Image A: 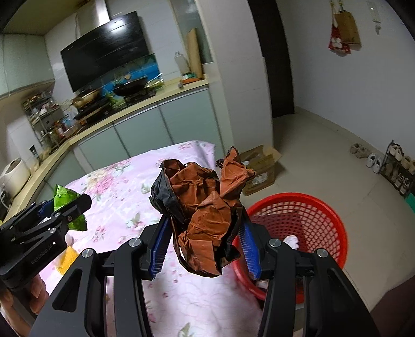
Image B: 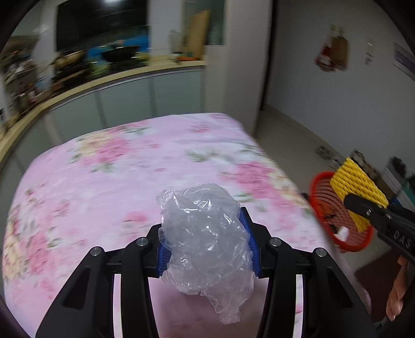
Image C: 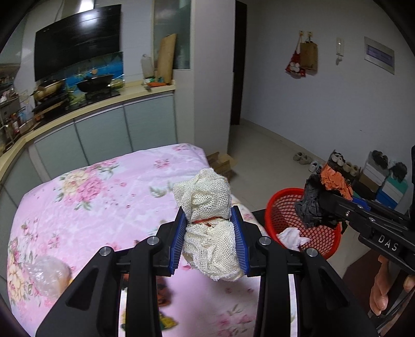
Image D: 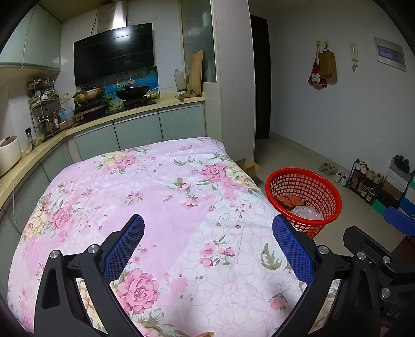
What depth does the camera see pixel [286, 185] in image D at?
42.6 centimeters
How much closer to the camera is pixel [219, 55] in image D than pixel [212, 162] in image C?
36.8 centimeters
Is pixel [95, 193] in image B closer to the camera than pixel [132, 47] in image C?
Yes
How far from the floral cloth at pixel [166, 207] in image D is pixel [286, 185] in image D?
33.6 centimeters
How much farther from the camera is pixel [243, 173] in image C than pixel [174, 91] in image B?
48.9 centimeters
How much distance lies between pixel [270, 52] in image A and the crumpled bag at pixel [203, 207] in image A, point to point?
221.6 centimeters
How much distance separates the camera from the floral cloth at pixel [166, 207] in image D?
29.8 centimeters
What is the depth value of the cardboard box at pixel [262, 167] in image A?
106.7 centimeters
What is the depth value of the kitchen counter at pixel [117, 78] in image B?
74.1 centimeters
